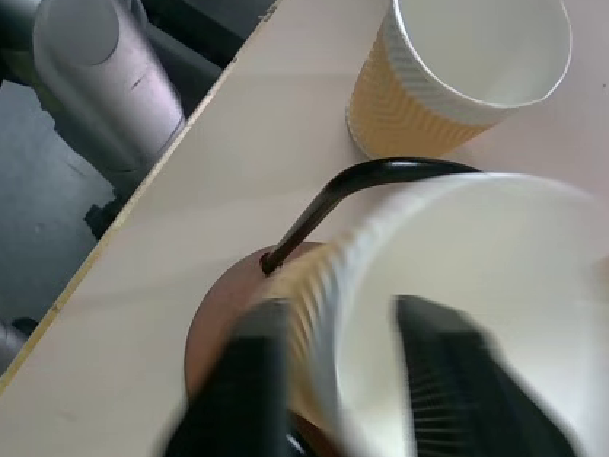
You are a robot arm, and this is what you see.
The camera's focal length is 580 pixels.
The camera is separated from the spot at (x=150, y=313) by 24.5 cm.
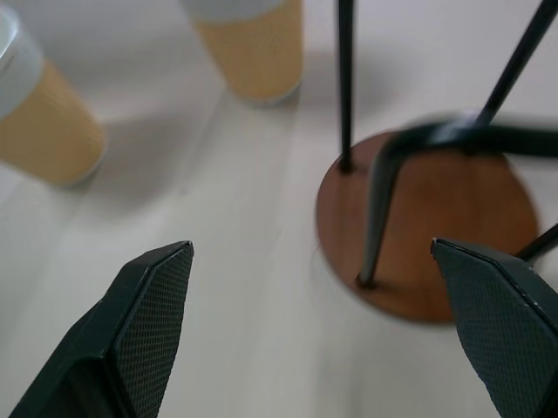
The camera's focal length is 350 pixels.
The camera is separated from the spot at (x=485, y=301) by 7.6 cm.
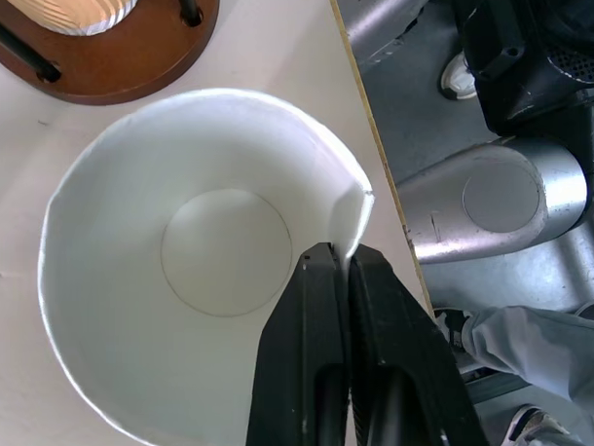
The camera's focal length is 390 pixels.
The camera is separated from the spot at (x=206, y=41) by 18.1 cm.
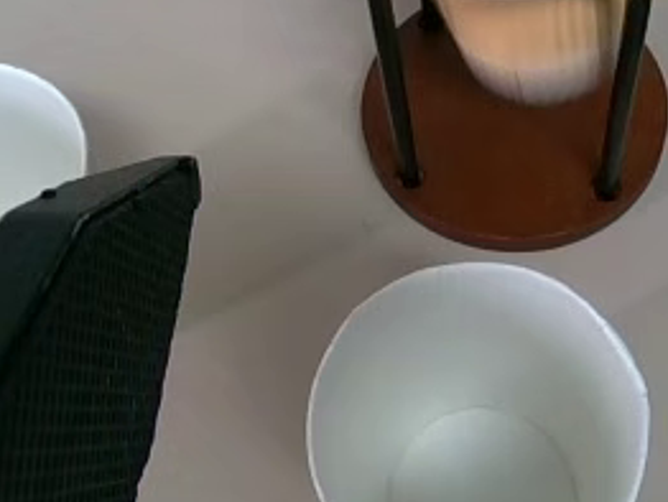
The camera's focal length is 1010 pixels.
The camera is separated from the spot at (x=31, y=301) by 7.1 cm.
